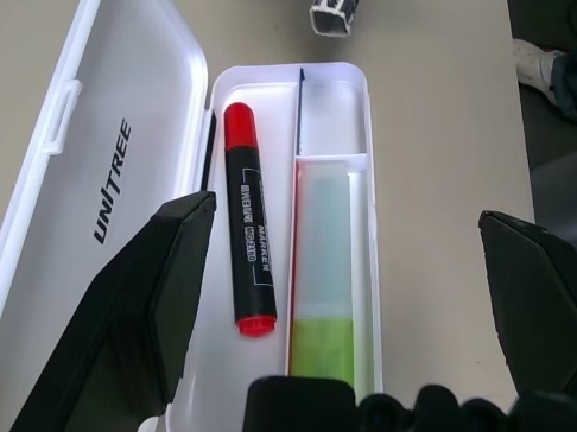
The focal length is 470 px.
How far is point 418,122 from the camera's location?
24.9 centimetres

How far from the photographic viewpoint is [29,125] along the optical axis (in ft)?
0.94

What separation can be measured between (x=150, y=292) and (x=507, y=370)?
16.2cm

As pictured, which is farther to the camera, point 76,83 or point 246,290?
point 246,290

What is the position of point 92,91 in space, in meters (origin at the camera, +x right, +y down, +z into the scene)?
(-0.074, -0.047, 0.179)

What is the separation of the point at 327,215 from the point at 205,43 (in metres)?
0.15

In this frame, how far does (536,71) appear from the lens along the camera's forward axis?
107.6 centimetres

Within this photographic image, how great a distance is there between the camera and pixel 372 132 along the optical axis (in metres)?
0.25

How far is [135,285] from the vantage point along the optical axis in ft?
0.28

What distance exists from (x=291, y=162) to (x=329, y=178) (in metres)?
0.02

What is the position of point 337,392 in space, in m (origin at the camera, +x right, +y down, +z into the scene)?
(0.007, 0.024, 0.064)

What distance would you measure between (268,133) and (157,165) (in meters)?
0.07

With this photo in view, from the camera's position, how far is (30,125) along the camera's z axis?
285 millimetres

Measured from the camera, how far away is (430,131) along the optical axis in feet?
0.81

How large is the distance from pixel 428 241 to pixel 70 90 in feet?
0.53

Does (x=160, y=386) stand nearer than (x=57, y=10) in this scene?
Yes

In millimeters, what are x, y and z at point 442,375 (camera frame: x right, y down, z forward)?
(63, 66, 191)

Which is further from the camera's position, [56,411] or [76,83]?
[76,83]

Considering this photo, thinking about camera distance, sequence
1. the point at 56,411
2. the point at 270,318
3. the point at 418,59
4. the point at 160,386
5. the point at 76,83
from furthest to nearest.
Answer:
the point at 418,59, the point at 270,318, the point at 76,83, the point at 160,386, the point at 56,411

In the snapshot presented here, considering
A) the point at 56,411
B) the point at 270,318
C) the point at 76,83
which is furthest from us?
the point at 270,318

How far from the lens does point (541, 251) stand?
0.09m

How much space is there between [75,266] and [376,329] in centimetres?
12.1

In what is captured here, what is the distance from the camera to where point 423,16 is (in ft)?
0.92
